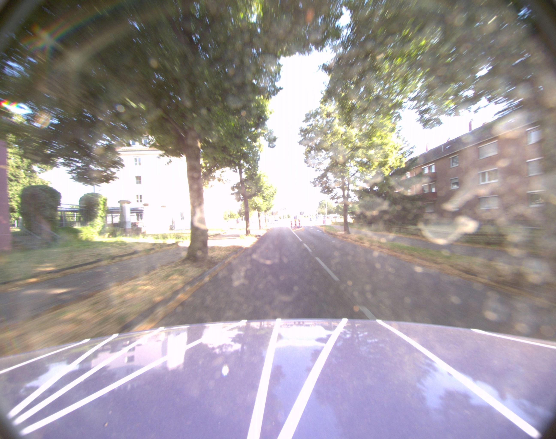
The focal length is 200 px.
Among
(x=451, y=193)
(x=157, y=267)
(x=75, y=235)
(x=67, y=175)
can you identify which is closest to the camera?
(x=157, y=267)

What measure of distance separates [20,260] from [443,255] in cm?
1757

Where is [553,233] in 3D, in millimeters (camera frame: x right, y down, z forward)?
(5277, 234, 3748)

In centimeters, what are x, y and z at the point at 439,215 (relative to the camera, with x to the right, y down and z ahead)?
(2224, -84, 2712)

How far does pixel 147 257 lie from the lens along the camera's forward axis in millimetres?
8724

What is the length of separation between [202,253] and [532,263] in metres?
10.6

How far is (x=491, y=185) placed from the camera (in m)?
20.3

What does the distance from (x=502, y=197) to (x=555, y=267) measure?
23148mm

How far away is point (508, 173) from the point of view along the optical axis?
18764 mm

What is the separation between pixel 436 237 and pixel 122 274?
15.2 m

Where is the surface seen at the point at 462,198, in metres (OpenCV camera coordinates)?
(22.13, -2.75, 23.56)

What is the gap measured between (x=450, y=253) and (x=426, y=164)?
27583mm

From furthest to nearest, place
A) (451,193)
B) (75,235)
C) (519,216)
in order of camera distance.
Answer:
(451,193) > (519,216) > (75,235)

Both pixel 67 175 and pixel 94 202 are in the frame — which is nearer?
pixel 67 175

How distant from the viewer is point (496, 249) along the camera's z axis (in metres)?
8.18

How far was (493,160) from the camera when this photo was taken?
65.5 feet

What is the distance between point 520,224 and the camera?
1799 centimetres

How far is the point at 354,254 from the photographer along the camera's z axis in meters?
9.05

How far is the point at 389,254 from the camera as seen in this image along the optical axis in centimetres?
861

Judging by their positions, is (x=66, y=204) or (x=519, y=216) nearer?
(x=66, y=204)

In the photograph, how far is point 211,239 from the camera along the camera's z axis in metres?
16.6

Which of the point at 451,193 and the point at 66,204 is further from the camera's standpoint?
the point at 451,193

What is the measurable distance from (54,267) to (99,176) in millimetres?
4193
